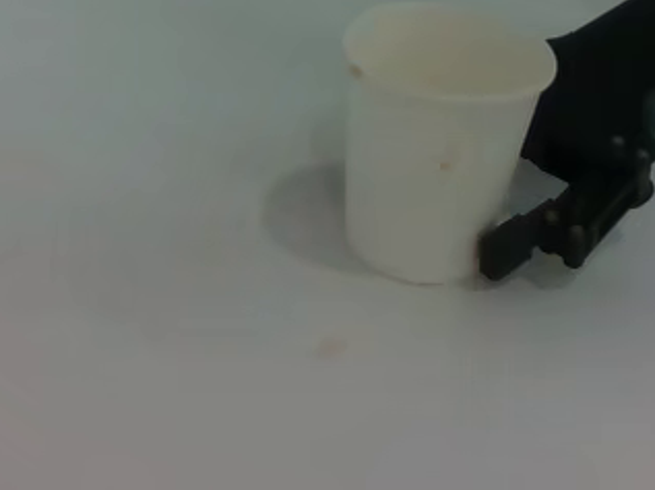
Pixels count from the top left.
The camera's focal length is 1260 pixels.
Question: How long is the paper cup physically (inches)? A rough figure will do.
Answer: about 4 in

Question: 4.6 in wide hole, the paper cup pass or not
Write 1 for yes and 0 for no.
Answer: 1

